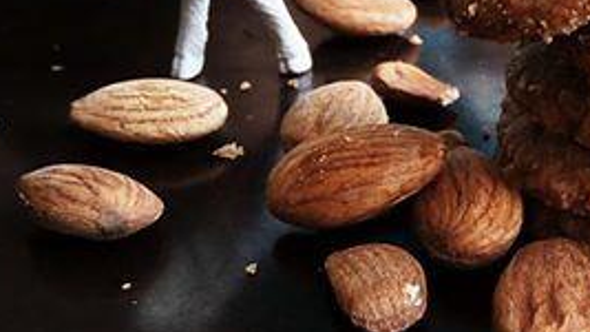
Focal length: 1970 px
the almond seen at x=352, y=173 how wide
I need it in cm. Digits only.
1.2
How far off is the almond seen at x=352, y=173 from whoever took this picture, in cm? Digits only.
27.2
